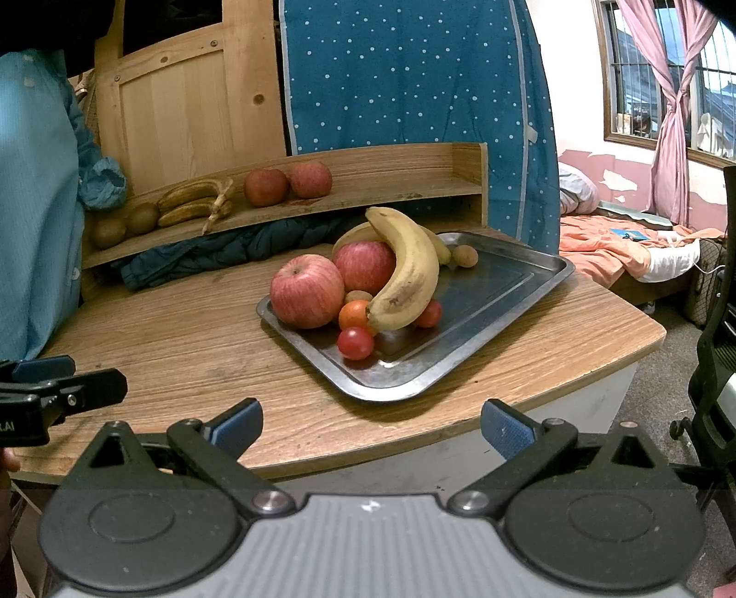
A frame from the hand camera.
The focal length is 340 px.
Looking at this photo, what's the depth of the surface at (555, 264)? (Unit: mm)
342 mm
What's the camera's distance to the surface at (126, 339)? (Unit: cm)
30.4 cm
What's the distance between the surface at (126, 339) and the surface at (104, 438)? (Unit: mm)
308 mm
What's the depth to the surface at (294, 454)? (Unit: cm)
17.6 cm
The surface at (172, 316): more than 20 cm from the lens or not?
Yes
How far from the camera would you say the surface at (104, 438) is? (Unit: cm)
6.7 cm
